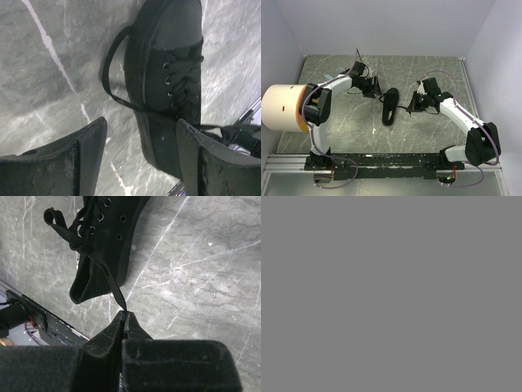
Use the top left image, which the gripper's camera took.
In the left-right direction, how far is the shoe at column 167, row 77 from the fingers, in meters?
0.025 meters right.
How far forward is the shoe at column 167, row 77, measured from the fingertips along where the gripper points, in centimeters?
About 4.7 centimeters.
